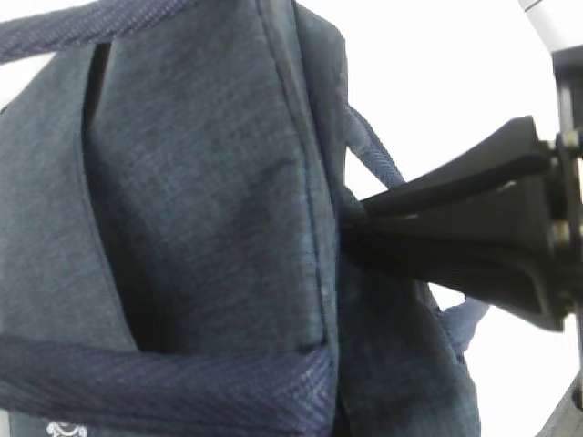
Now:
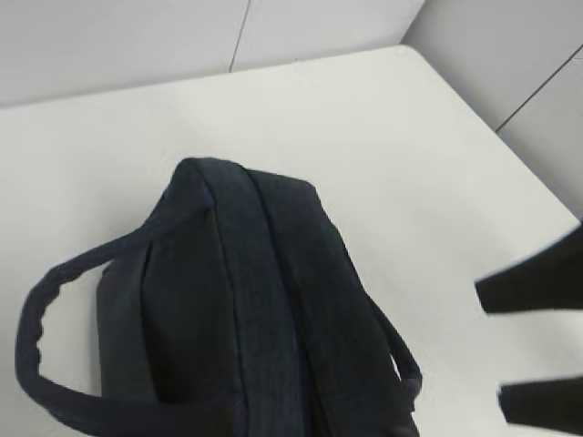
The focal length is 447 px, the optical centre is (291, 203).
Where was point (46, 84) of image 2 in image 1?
out of view
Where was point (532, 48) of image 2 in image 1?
out of view
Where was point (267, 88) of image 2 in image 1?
out of view
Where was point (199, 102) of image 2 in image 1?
out of view
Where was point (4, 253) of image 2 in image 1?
out of view
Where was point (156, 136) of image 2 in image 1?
out of view
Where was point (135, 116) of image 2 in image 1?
out of view
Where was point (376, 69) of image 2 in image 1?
out of view
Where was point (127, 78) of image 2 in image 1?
out of view
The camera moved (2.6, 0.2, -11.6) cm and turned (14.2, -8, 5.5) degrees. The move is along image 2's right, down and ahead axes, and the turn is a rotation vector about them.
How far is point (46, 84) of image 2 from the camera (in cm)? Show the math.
Same point in image 1: out of view, so can't triangulate
Estimated depth ≈ 46.3 cm
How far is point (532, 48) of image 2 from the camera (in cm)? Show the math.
Same point in image 1: out of view, so can't triangulate
Estimated depth ≈ 66.7 cm
